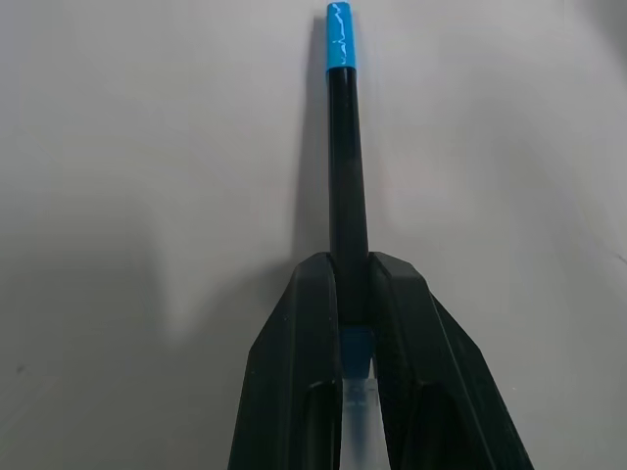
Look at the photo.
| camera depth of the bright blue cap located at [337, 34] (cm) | 12.1 |
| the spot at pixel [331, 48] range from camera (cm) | 12.0 |
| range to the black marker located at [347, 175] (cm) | 10.0 |
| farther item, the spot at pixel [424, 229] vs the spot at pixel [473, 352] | spot at pixel [424, 229] |
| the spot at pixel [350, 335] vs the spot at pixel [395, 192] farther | spot at pixel [395, 192] |
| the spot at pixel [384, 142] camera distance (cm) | 12.8 |
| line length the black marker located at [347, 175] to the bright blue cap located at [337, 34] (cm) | 5.3 |
